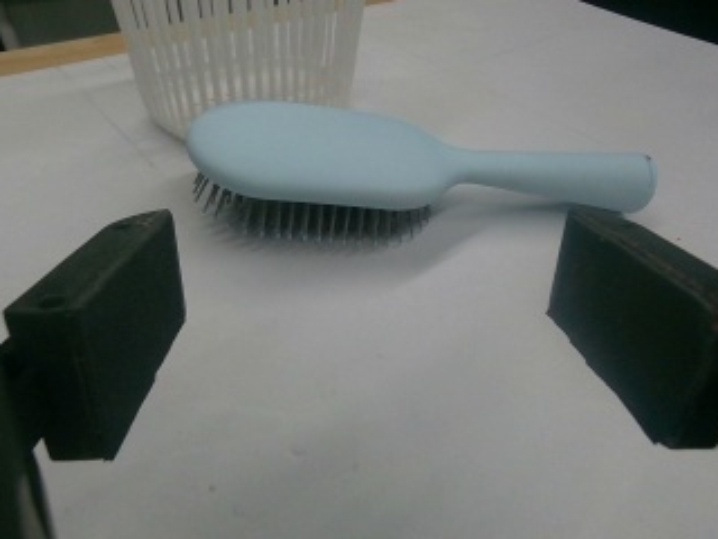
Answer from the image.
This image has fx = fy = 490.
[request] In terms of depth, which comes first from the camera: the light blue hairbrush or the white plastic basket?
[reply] the light blue hairbrush
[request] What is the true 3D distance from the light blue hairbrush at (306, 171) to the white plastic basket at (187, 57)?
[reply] 104 mm
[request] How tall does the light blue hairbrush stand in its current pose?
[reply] 46 mm
